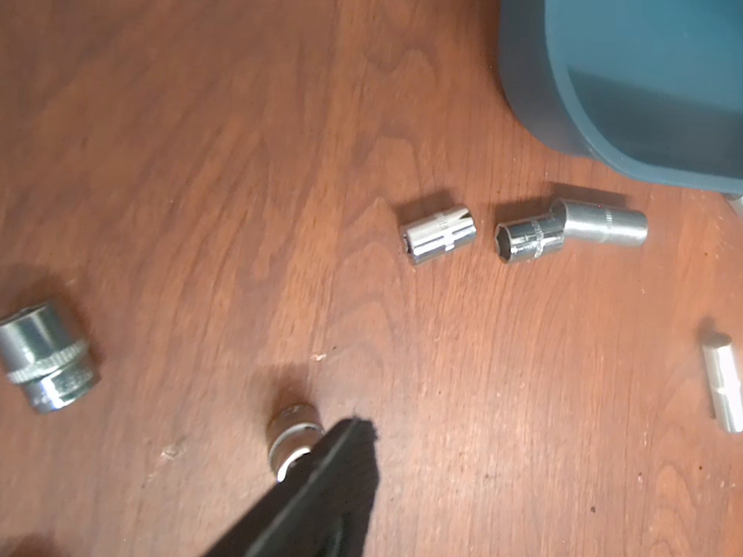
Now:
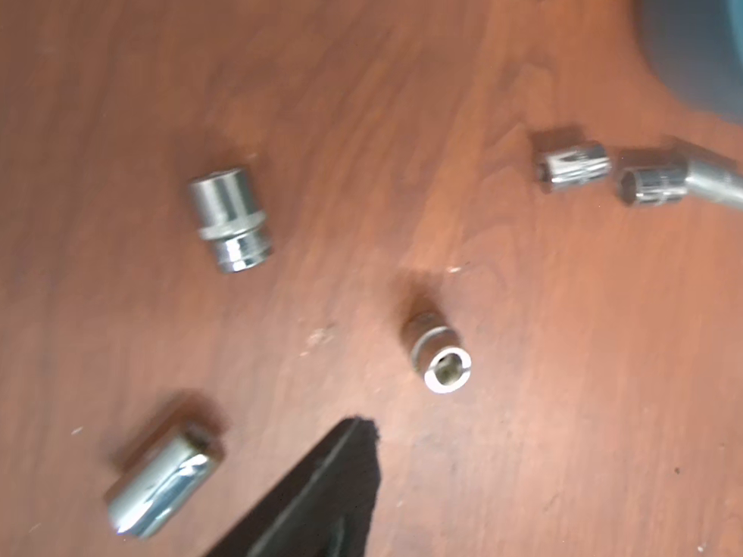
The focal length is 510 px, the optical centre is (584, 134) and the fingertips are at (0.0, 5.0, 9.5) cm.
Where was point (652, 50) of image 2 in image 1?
[515, 105]
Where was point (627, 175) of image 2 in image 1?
[501, 231]
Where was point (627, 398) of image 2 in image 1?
[530, 448]
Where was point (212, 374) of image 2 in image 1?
[45, 515]
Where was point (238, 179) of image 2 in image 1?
[43, 316]
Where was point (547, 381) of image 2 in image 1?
[439, 447]
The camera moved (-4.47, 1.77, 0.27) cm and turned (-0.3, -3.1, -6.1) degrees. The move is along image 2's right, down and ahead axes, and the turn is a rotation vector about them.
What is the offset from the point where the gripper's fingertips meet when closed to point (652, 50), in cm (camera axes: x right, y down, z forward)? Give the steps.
Match in image 1: (515, 105)
Lens distortion: small
With the camera's turn undone = (515, 105) rotated by (0.3, 3.1, 6.1) degrees = (546, 97)
Disparity in x = 546 - 652 = -106 px
Pixels from centre = 546 - 584 = -38 px
Depth = (focal length * move right - pixels from centre * move ahead) / disparity = (510 * (-4.47) - (-38) * 0.27) / (-106) = (-2279.7 - (-10.26)) / (-106) = -2269.44 / (-106) = 21.4 cm
Right of the camera: about 2.9 cm
Down from the camera: about -3.3 cm
Offset = (right, down, depth) - fingertips = (2.9, -3.3, 21.4) - (0.0, 5.0, 9.5) = (2.9, -8.3, 11.9) cm
Is that point where the fingertips would close? no
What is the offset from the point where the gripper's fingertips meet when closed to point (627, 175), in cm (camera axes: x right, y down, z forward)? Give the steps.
Match in image 1: (501, 231)
Lens distortion: small
With the camera's turn undone = (501, 231) rotated by (0.3, 3.1, 6.1) degrees = (520, 220)
Disparity in x = 520 - 627 = -107 px
Pixels from centre = 520 - 584 = -64 px
Depth = (focal length * move right - pixels from centre * move ahead) / disparity = (510 * (-4.47) - (-64) * 0.27) / (-107) = (-2279.7 - (-17.28)) / (-107) = -2262.42 / (-107) = 21.1 cm
Right of the camera = (x - centre x) * depth / focal length = (627 - 584) * 21.1 / 510 = 1.8 cm
Down from the camera = (y - centre y) * depth / focal length = (175 - 134) * 21.1 / 510 = 1.7 cm
Offset = (right, down, depth) - fingertips = (1.8, 1.7, 21.1) - (0.0, 5.0, 9.5) = (1.8, -3.3, 11.6) cm
Is that point where the fingertips would close? no
